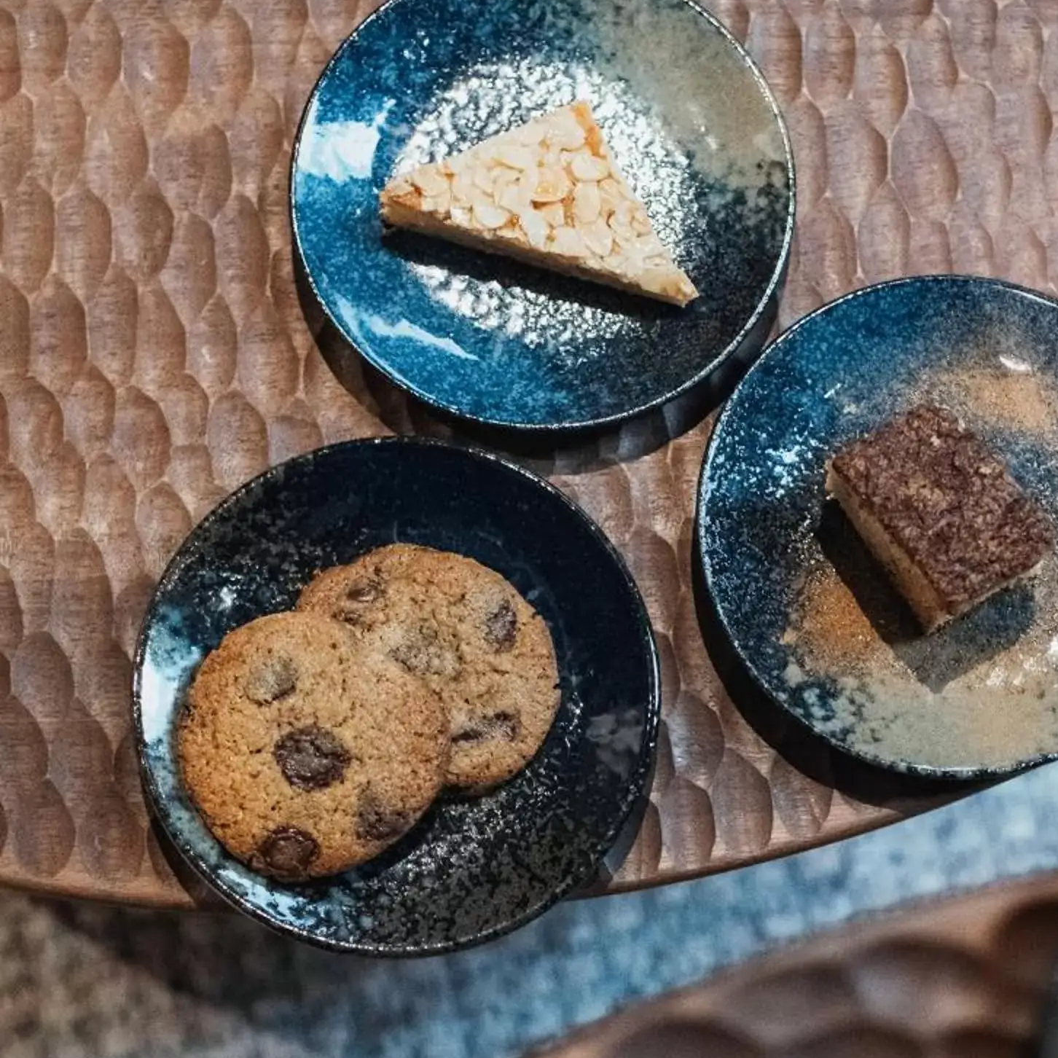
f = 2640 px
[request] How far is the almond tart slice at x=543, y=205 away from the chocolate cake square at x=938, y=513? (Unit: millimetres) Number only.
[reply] 131
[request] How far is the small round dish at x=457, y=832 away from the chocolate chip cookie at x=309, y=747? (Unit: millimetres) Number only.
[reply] 46
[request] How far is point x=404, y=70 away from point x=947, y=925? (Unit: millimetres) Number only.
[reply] 262
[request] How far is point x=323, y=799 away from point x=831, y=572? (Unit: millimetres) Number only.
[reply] 142
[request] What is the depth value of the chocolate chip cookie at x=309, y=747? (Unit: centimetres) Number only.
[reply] 65.2
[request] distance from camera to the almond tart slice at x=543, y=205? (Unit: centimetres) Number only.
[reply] 67.9
